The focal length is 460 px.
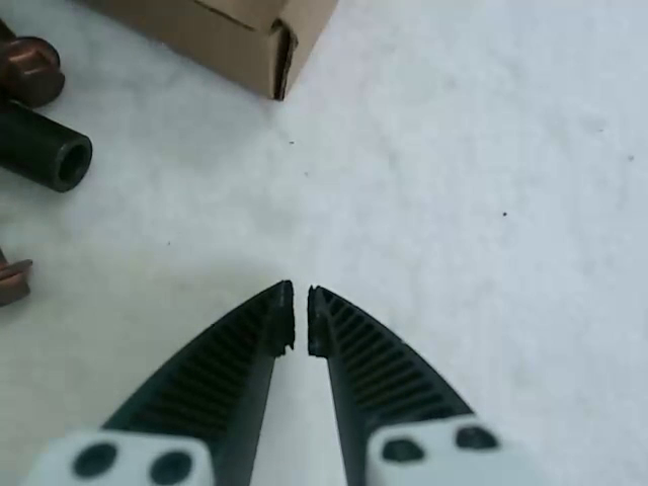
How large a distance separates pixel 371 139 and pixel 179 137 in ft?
0.22

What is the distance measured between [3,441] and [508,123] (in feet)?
0.64

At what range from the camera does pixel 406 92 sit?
167 millimetres

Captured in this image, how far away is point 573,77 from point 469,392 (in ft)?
0.41

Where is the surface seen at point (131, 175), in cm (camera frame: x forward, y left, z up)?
(15.2, 6.7, 2.2)

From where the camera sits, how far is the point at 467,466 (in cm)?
7.3

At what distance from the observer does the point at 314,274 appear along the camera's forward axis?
154mm

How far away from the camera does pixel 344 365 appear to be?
104mm

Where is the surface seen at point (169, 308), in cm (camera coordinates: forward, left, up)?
(14.7, 5.2, -2.1)

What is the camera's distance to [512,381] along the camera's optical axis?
15.6cm

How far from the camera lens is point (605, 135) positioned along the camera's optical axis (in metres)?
0.17

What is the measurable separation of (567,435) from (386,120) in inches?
4.93

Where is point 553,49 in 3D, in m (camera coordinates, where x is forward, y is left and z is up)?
(0.175, -0.085, 0.074)

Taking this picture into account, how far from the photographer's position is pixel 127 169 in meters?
0.15

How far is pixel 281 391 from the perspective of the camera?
14.6 cm

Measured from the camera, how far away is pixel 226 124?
15.8cm

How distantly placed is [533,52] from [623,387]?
0.13 metres

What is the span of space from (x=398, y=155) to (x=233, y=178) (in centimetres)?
5.9
